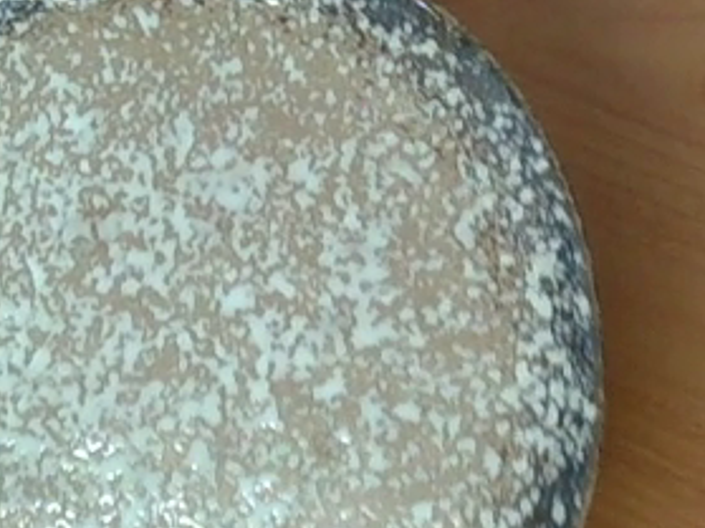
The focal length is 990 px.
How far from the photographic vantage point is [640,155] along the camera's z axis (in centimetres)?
31.3

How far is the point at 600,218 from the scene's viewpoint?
313 millimetres

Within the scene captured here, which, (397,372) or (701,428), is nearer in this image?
(397,372)

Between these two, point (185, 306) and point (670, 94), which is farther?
point (670, 94)

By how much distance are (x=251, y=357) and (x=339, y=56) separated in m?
0.085

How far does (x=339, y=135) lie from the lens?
273mm

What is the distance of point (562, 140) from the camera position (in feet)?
1.069

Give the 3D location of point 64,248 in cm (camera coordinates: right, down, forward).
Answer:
(-9.0, -0.5, 30.4)

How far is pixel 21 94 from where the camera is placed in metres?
0.306

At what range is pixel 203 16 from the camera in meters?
0.285

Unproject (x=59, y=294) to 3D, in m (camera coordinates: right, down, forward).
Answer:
(-0.091, 0.009, 0.303)

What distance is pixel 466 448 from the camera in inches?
9.94

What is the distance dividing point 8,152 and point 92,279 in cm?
5.1

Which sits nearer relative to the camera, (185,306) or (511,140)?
(511,140)

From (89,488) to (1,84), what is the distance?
13.0 cm

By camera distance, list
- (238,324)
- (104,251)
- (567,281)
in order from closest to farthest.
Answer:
(567,281) < (238,324) < (104,251)

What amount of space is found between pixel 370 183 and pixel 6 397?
135 mm

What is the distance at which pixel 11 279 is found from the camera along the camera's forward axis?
0.310 m

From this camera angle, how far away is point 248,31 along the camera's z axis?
0.923ft

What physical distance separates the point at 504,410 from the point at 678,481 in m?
0.066

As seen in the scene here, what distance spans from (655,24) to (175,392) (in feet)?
0.621

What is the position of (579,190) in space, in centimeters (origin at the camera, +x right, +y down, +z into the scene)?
(7.1, -2.3, 31.8)

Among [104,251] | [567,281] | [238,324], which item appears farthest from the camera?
[104,251]
